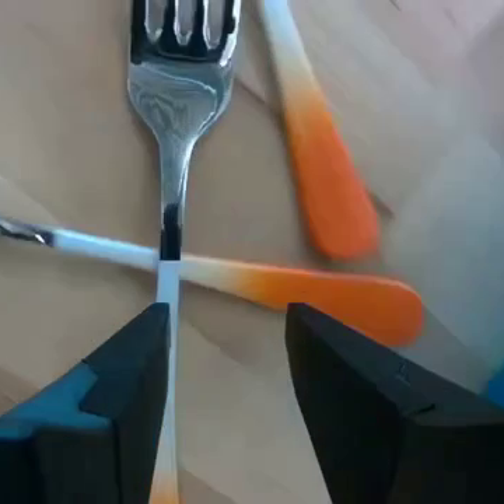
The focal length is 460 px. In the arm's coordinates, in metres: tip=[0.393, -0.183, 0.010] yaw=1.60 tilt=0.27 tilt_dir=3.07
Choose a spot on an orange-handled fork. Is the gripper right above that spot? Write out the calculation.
Orange-handled fork: pixel (335, 203)
Where the gripper would land: (231, 316)
Error right in the picture ~ 0.027 m
Error up in the picture ~ 0.030 m
Picture right, in the arm's axes = (cos(yaw), sin(yaw)) = (cos(1.60), sin(1.60)) = (-0.029, 1.000)
Picture up, in the arm's axes = (-sin(yaw), cos(yaw)) = (-1.000, -0.029)
Move = error right * picture right + error up * picture up = 0.027 * (-0.029, 1.000) + 0.030 * (-1.000, -0.029) = (-0.031, 0.026) m
Target = tip + move = (0.393, -0.183) + (-0.031, 0.026) = (0.362, -0.157) m
Length of the move = sqrt((-0.031)**2 + 0.026**2) = 0.040 m
Lined up (within 0.02 m)? 0.040 >= 0.02, so no
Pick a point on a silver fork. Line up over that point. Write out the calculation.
Silver fork: pixel (179, 65)
Where the gripper would land: (231, 316)
Error right in the picture ~ -0.014 m
Error up in the picture ~ 0.063 m
Picture right, in the arm's axes = (cos(yaw), sin(yaw)) = (cos(1.60), sin(1.60)) = (-0.029, 1.000)
Picture up, in the arm's axes = (-sin(yaw), cos(yaw)) = (-1.000, -0.029)
Move = error right * picture right + error up * picture up = -0.014 * (-0.029, 1.000) + 0.063 * (-1.000, -0.029) = (-0.063, -0.016) m
Target = tip + move = (0.393, -0.183) + (-0.063, -0.016) = (0.330, -0.199) m
Length of the move = sqrt((-0.063)**2 + (-0.016)**2) = 0.065 m
Lined up to begin with (within 0.02 m)? 0.065 >= 0.02, so no
